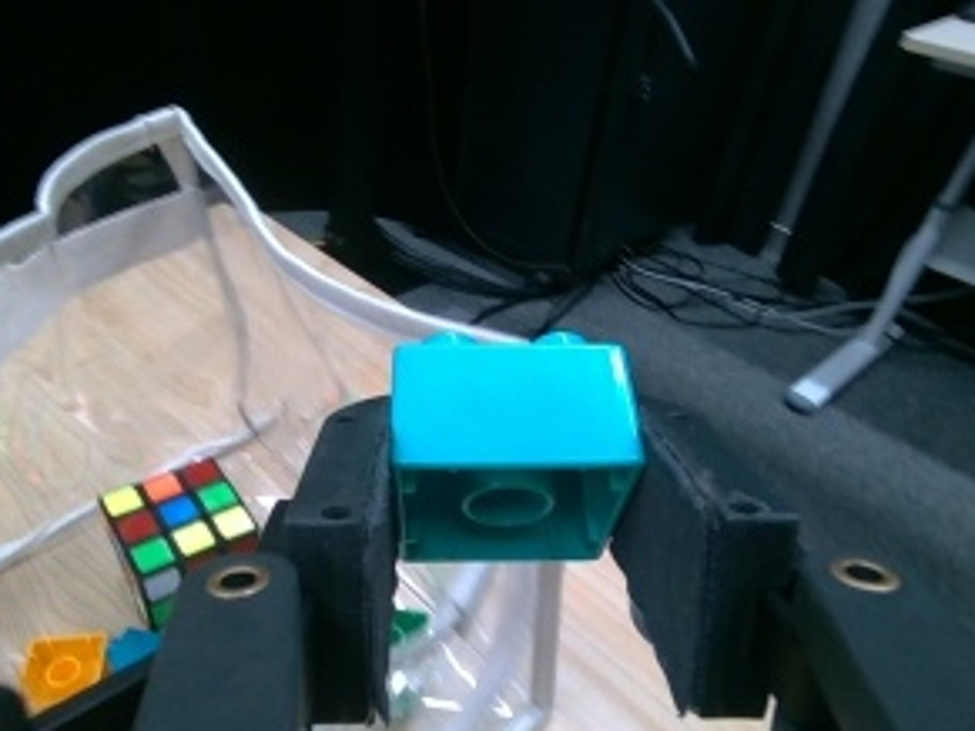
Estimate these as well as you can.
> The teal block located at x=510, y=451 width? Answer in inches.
My estimate is 1.1 in.
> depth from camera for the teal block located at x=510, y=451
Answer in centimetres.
It's roughly 8.3 cm from the lens.
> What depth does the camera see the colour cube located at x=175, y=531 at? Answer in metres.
Its depth is about 0.322 m.
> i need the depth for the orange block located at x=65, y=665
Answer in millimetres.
It's 308 mm away.
